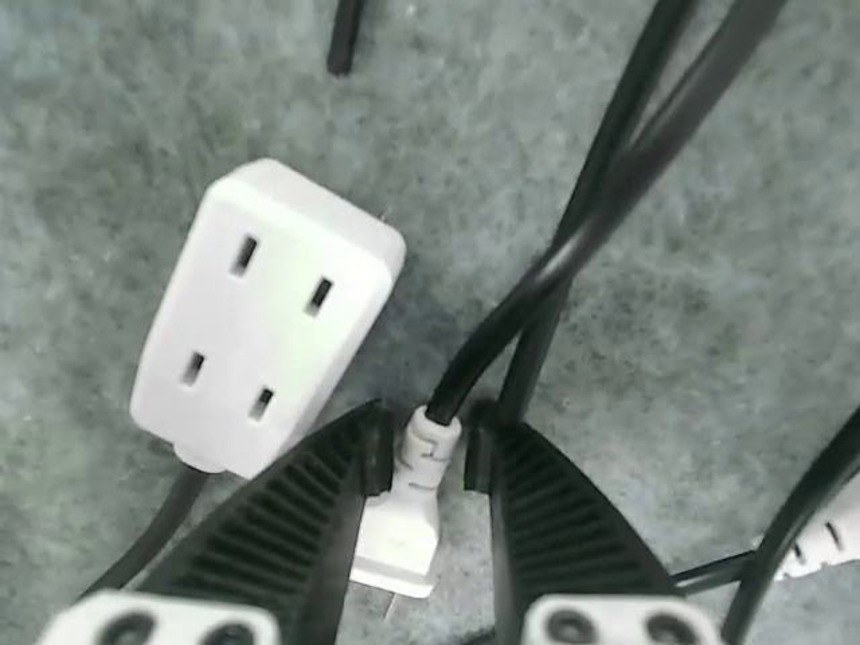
Query: Looking at the white outlet block at (270,315), how wide is it?
Result: 0.029 m.
